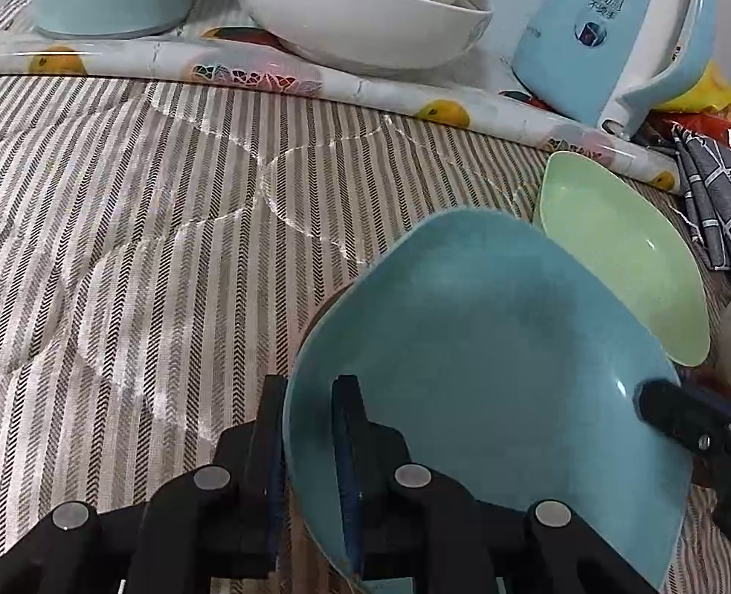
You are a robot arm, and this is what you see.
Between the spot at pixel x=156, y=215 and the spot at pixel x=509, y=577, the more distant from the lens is the spot at pixel x=156, y=215.
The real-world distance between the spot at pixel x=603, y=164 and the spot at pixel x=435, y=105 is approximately 16.5 cm.
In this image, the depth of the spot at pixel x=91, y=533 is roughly 6.0 cm.
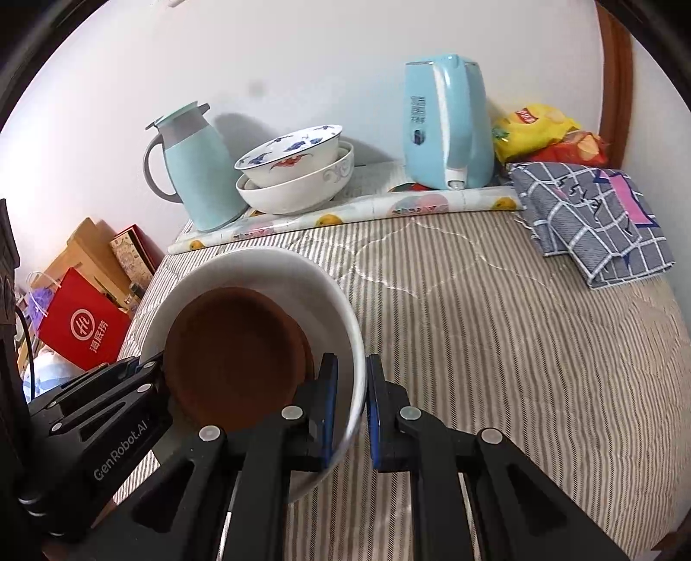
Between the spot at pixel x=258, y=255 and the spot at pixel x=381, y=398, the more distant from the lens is the spot at pixel x=258, y=255.
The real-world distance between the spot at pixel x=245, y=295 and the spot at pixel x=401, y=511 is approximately 19.4 cm.
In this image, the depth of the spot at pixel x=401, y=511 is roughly 15.2 cm.
